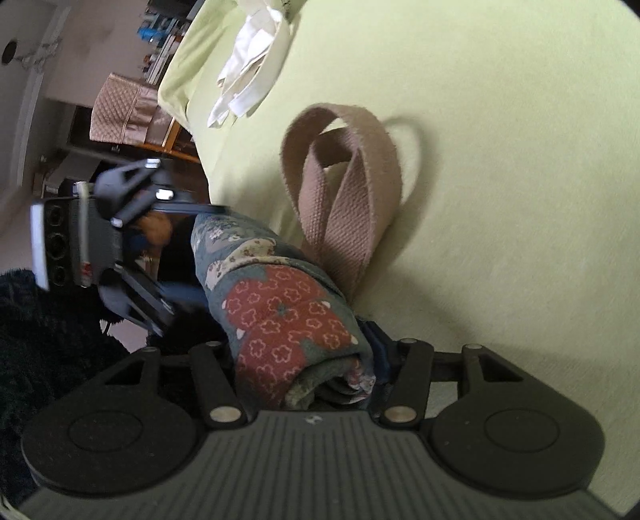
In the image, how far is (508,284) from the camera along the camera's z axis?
12.2 centimetres

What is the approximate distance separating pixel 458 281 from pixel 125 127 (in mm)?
2322

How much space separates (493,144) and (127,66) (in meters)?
4.613

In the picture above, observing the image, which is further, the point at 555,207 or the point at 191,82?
the point at 191,82

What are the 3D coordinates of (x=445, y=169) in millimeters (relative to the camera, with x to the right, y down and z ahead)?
(72, -54, 155)

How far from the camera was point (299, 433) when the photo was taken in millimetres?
52

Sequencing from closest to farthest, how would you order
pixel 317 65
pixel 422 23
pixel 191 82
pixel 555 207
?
pixel 555 207, pixel 422 23, pixel 317 65, pixel 191 82

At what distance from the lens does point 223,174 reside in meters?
0.450

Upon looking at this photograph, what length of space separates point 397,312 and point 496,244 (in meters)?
0.069

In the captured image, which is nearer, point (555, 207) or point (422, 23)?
point (555, 207)

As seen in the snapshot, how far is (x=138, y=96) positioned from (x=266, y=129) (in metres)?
1.955

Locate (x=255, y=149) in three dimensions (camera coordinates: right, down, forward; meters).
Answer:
(-0.084, -0.151, 0.368)

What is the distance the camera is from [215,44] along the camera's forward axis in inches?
36.46

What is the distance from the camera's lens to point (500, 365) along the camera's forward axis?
75 mm

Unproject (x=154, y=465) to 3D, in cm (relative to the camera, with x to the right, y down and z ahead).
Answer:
(-2.9, 3.5, 3.8)

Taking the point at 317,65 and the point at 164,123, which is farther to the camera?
the point at 164,123

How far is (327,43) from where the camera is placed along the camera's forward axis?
26.6 centimetres

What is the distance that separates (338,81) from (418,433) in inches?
11.00

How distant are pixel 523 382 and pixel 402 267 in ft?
0.372

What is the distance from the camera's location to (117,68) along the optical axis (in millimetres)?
2730

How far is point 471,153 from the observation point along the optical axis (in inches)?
5.57

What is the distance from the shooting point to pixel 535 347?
0.348 feet

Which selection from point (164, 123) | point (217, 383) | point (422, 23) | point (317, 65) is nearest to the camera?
point (217, 383)
